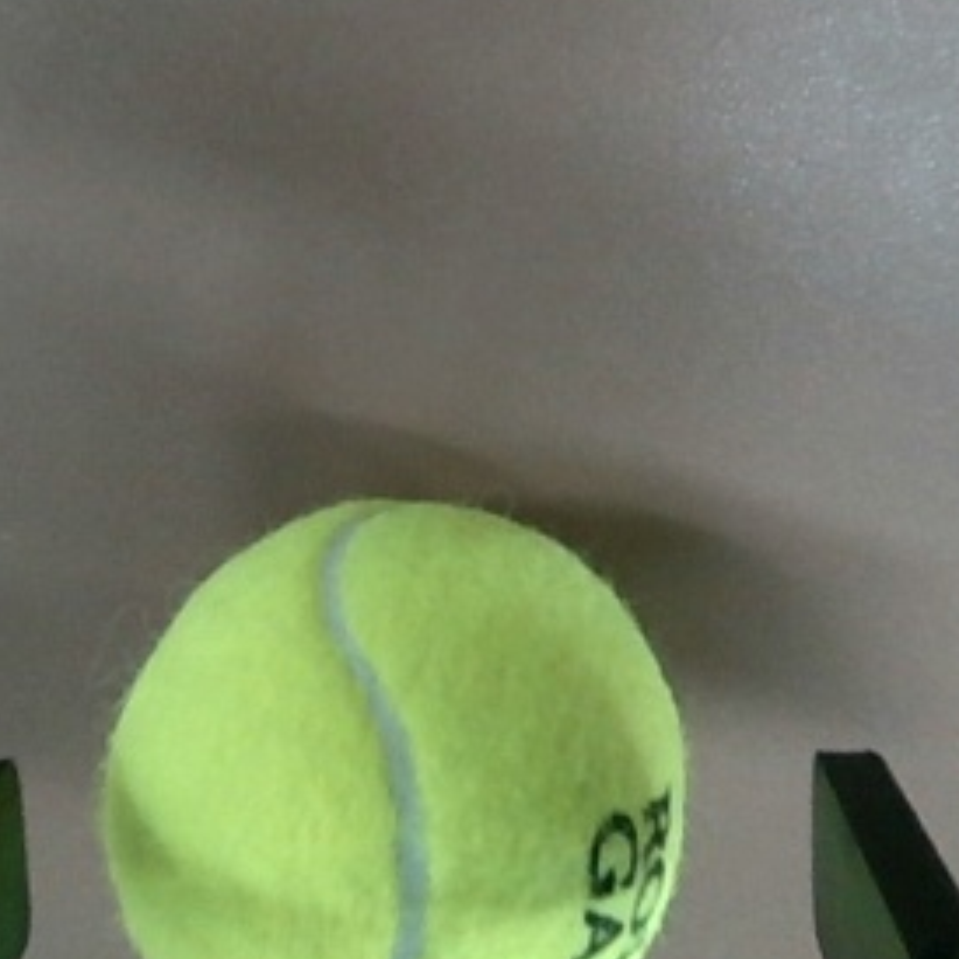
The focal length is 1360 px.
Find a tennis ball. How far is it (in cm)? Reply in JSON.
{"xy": [397, 771], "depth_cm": 13.3}
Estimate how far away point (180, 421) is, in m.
0.184
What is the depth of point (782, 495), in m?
0.183
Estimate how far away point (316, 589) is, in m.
0.145
